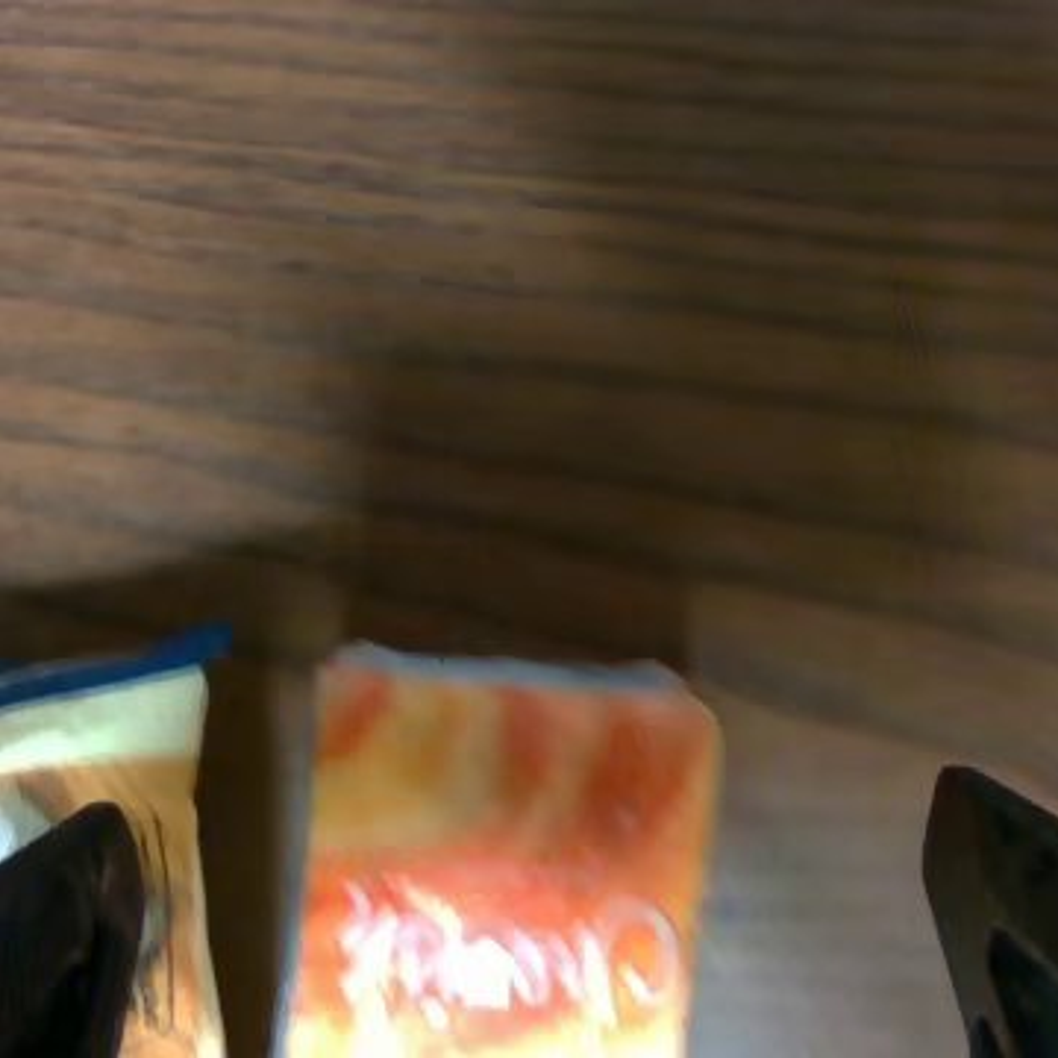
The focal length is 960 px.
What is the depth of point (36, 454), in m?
0.149
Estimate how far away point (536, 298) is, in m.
0.148
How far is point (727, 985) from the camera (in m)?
0.142
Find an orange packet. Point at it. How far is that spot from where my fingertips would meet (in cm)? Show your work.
Where the fingertips would meet: at (503, 875), depth: about 9.5 cm
Orange packet: at (509, 774), depth: about 11.6 cm
Forward = object depth - fingertip depth = 11.6 - 9.5 = 2.1 cm
Right of the fingertips: about 0.1 cm
Down from the fingertips: about -0.5 cm
Straight-line distance = sqrt(forward^2 + right^2 + down^2) = sqrt(2.1^2 + 0.1^2 + (-0.5)^2) = 2.2 cm
